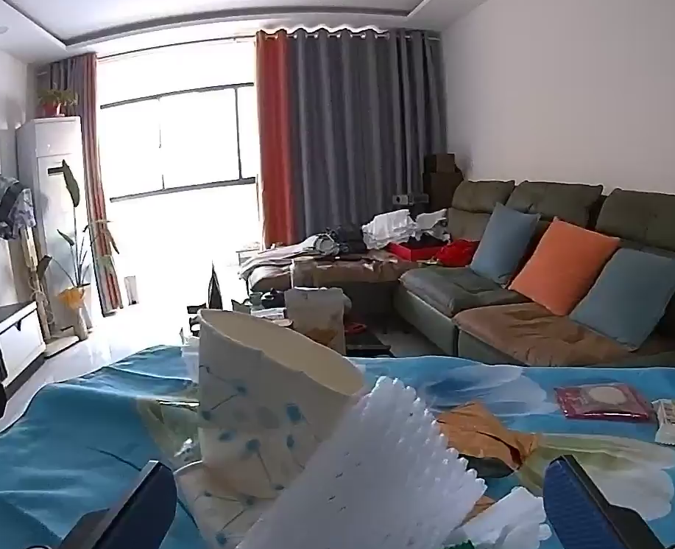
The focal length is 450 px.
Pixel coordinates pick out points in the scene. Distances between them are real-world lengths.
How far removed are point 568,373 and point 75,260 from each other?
11.707ft

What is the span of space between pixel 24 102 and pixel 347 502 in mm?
4159

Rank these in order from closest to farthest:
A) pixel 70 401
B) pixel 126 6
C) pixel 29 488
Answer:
pixel 29 488 < pixel 70 401 < pixel 126 6

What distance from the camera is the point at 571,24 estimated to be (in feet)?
6.949

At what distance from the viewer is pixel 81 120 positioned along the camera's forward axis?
3258 mm

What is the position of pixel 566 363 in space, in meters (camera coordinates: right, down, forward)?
(0.699, 0.254, 1.233)

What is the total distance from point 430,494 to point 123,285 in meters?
4.085

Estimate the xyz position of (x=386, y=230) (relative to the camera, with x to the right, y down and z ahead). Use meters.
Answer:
(0.347, -0.316, 3.193)

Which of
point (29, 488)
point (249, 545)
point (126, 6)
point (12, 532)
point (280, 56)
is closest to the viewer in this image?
point (249, 545)

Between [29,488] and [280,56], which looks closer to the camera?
[29,488]

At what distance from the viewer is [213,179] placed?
3.972 m

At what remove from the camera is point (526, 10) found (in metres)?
2.516

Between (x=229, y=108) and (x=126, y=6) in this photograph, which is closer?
(x=126, y=6)

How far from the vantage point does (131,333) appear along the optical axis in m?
3.097

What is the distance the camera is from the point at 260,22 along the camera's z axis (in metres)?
3.355

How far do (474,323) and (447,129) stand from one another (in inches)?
105.63

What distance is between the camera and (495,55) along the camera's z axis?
2961 millimetres

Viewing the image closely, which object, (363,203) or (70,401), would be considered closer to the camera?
(70,401)

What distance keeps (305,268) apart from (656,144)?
1.741 m

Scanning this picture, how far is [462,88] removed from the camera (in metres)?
3.512

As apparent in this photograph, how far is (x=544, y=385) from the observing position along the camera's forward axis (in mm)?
404

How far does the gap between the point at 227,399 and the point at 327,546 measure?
102 mm

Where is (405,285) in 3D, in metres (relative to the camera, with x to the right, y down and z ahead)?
(0.379, 0.059, 2.495)
